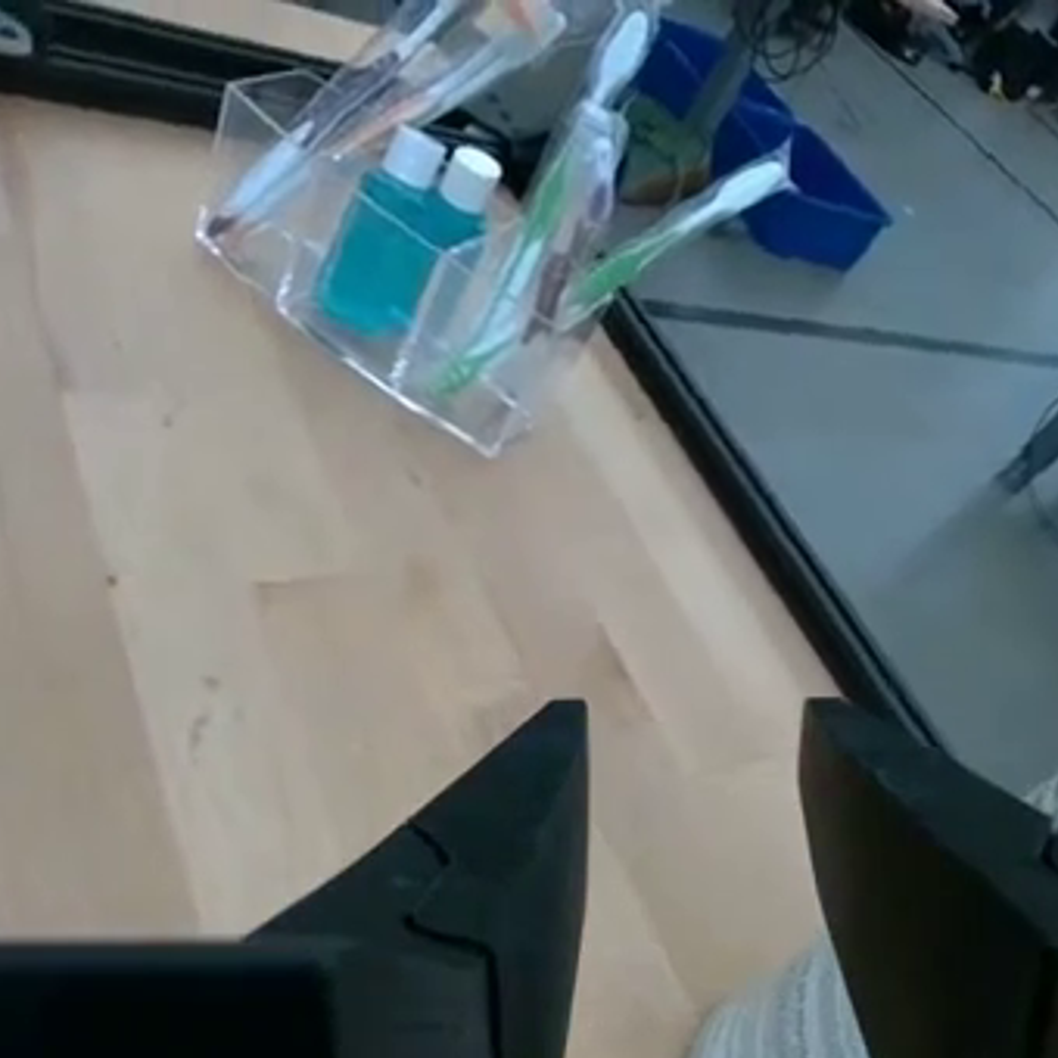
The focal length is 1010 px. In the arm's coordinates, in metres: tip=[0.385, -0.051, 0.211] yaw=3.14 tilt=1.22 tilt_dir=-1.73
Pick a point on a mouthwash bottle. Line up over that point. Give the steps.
Mouthwash bottle: pixel (374, 256)
Going straight down, the gripper lands: below the image
Offset right in the image ≈ -0.059 m
Offset up in the image ≈ 0.357 m
Image right, in the arm's axes = (cos(yaw), sin(yaw)) = (cos(3.14), sin(3.14)) = (-1.000, 0.002)
Image up, in the arm's axes = (-sin(yaw), cos(yaw)) = (-0.002, -1.000)
Move = offset right × image right + offset up × image up = -0.059 × (-1.000, 0.002) + 0.357 × (-0.002, -1.000) = (0.058, -0.357) m
New position = tip + move = (0.385, -0.051) + (0.058, -0.357) = (0.443, -0.408) m
Distance to move = √(0.058² + (-0.357)²) = 0.362 m
Lined up to begin with (within 0.02 m)? 0.362 ≥ 0.02, so no
